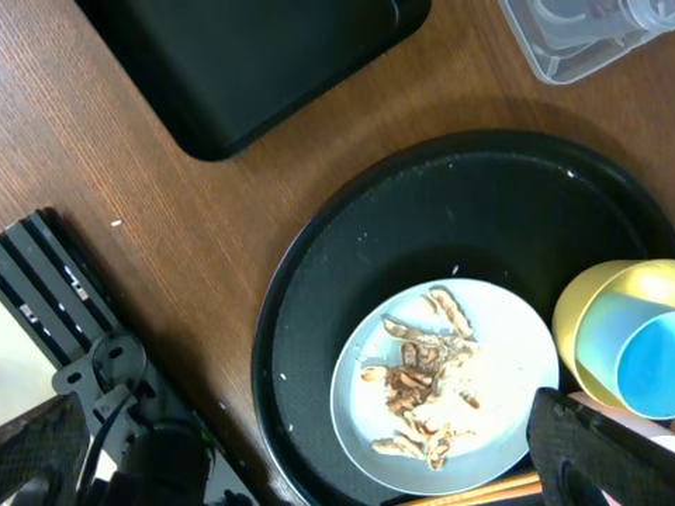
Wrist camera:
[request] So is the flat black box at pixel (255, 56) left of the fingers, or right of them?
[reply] left
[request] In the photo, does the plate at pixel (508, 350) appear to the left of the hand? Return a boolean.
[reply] False
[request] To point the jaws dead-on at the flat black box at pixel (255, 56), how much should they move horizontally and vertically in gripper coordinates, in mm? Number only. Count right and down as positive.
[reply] -40, -56
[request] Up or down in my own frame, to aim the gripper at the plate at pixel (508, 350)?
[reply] down
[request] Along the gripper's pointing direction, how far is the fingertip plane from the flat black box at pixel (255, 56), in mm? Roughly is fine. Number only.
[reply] 276
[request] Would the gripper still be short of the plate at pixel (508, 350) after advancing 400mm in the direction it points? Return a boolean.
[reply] False
